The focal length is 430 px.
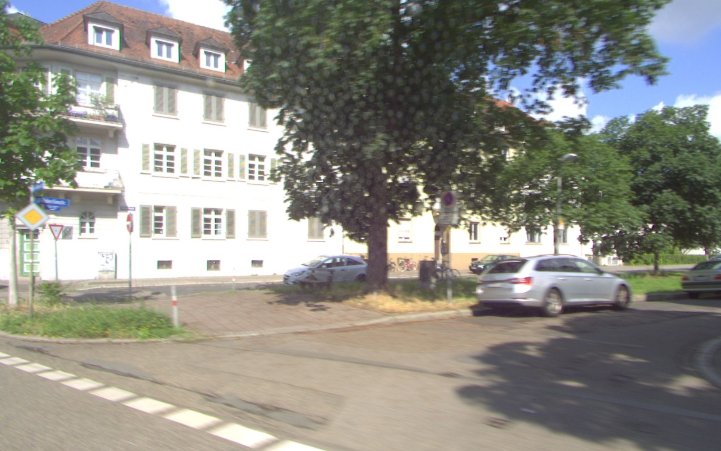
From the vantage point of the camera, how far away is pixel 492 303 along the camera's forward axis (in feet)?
34.2

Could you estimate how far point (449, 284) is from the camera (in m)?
16.9

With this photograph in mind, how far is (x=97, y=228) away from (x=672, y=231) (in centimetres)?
3158

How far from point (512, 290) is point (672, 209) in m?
15.7

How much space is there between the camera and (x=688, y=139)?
2156 centimetres

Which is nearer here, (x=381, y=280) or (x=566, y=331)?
(x=566, y=331)

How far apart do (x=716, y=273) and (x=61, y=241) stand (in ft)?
94.9

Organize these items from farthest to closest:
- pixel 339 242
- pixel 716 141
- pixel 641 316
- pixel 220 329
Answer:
pixel 339 242, pixel 716 141, pixel 641 316, pixel 220 329

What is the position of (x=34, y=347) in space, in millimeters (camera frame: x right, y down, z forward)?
(-5379, 1944, 7426)

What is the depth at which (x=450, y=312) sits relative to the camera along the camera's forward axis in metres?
10.8

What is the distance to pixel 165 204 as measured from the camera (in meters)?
24.9

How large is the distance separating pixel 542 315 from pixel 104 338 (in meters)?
9.15

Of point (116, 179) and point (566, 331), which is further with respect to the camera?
point (116, 179)

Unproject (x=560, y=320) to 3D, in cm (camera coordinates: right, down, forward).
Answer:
(442, 201, 928)

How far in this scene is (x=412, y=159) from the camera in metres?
12.4

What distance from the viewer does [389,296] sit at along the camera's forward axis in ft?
39.9

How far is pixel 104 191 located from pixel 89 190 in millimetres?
672

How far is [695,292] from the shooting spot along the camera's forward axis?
15.9m

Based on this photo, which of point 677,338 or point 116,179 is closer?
point 677,338

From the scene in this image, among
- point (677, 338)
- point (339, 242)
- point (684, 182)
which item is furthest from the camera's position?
point (339, 242)

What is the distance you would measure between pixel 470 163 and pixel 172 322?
9264 mm

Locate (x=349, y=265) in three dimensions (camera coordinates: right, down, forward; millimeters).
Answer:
(-471, 1763, 19829)

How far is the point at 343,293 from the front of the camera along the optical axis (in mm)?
13098
